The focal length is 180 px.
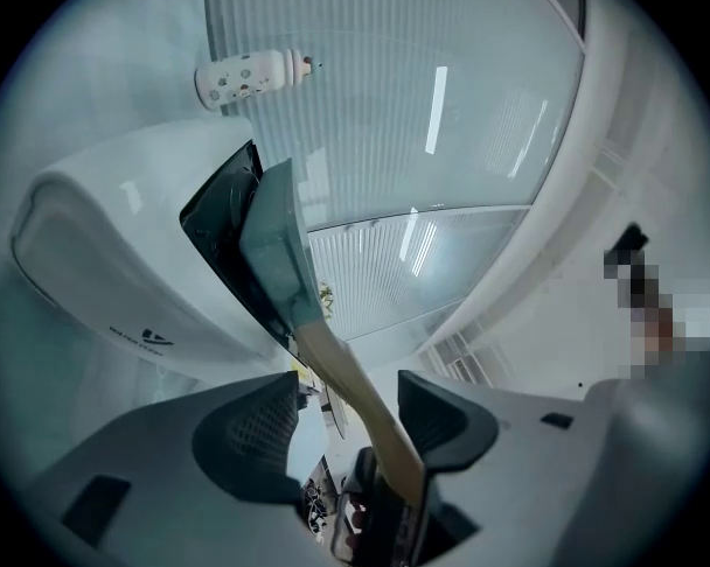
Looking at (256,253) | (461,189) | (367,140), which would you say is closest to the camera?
(256,253)

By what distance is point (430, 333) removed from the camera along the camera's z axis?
2.549m

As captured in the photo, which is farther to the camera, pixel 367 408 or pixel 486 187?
pixel 486 187

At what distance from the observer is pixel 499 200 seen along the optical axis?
743 millimetres

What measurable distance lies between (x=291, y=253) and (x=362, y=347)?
6.070 ft

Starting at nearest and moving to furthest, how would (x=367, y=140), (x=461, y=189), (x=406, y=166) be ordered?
(x=367, y=140), (x=406, y=166), (x=461, y=189)

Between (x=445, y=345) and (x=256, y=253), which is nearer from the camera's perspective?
(x=256, y=253)

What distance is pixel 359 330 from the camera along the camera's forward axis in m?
1.393

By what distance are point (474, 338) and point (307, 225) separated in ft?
12.197

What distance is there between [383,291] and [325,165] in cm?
76.7

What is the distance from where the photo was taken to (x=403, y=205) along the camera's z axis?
615 mm

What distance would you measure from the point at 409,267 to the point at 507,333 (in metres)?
2.640

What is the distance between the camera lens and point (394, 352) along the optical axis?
105.59 inches

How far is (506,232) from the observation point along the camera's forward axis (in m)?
1.068

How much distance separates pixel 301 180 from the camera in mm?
438

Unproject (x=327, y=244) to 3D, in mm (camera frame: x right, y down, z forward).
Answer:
(-102, -146, 641)

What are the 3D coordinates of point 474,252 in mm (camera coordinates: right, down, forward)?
(847, -220, 1098)

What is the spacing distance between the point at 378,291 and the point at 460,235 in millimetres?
571

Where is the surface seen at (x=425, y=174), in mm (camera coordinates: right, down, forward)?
(247, -382, 534)

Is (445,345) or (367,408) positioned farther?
(445,345)

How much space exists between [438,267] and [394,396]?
10.163 ft

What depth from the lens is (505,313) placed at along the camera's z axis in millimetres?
2350

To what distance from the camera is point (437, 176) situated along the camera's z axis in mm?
553
